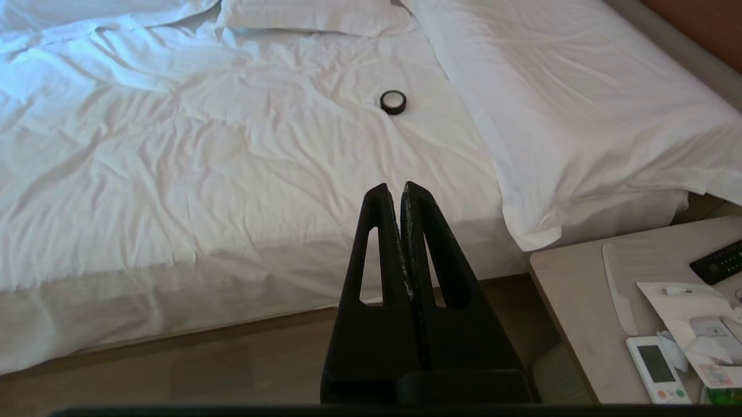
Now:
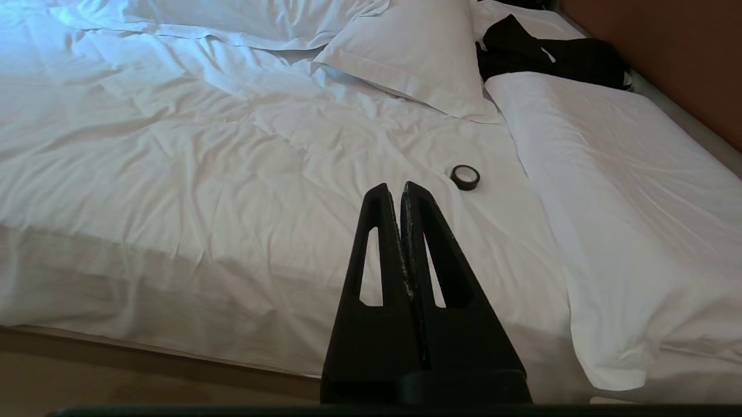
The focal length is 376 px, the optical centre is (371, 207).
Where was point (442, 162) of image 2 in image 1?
[369, 93]
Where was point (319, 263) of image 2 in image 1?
[291, 227]
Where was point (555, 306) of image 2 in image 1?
[489, 196]
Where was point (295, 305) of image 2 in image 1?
[285, 265]
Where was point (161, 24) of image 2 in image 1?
[42, 31]
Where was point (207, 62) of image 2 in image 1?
[111, 61]
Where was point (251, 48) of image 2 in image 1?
[148, 28]
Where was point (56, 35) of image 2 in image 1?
out of view
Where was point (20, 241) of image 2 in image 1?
[41, 295]
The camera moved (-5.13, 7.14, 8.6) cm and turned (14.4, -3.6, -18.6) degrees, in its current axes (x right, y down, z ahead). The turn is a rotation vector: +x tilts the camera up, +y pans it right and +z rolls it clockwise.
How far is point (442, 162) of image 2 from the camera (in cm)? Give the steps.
Match in image 1: (369, 93)
Lens distortion: small
With the camera's turn undone = (369, 93) rotated by (-14.4, 3.6, 18.6) degrees = (412, 198)
Disparity in y = 198 - 162 = 36 px
Pixels from centre = 198 - 207 = -9 px
Depth = (focal length · move down - pixels from centre · move ahead) / disparity = (376 · 7.14 - (-9) · 8.6) / 36 = (2684.64 - (-77.4)) / 36 = 2762.04 / 36 = 76.7 cm
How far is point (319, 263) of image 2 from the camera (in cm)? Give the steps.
Match in image 1: (291, 227)
Lens distortion: small
With the camera's turn undone = (291, 227) rotated by (-14.4, 3.6, 18.6) degrees = (295, 299)
Disparity in y = 299 - 263 = 36 px
Pixels from centre = 299 - 207 = 92 px
Depth = (focal length · move down - pixels from centre · move ahead) / disparity = (376 · 7.14 - 92 · 8.6) / 36 = (2684.64 - 791.2) / 36 = 1893.44 / 36 = 52.6 cm
